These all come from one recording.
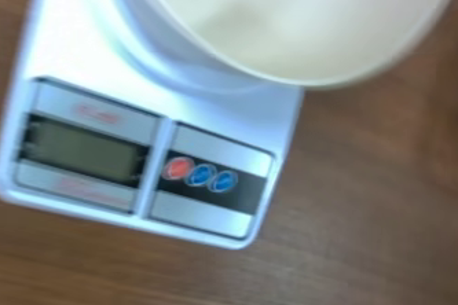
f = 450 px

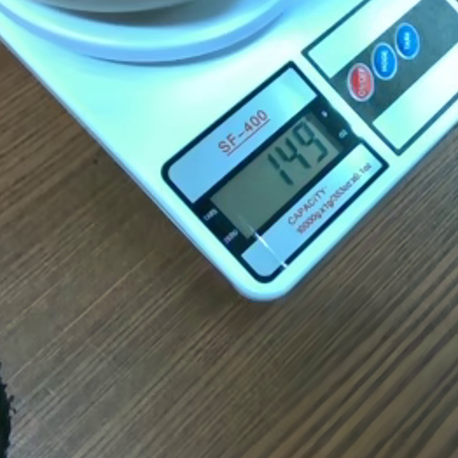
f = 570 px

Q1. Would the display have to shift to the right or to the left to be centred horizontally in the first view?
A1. Right

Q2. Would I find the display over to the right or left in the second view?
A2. Right

